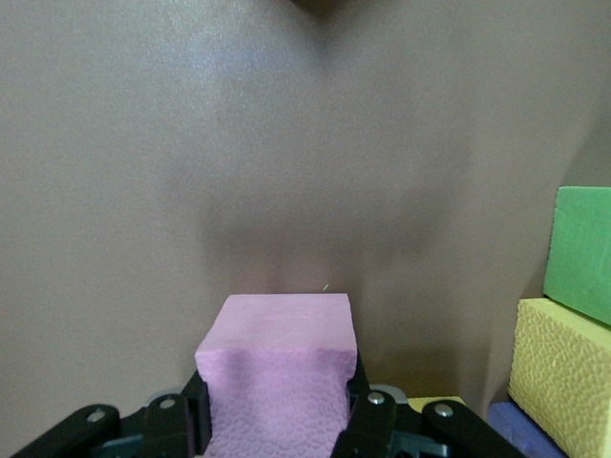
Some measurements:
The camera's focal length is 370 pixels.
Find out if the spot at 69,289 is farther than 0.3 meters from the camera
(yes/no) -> No
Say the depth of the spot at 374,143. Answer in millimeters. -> 177 millimeters
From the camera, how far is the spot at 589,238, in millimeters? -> 171 millimeters
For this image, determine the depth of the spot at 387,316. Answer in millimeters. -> 195 millimeters
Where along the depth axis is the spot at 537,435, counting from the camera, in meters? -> 0.184 meters
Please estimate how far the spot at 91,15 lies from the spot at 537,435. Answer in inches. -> 11.3 inches
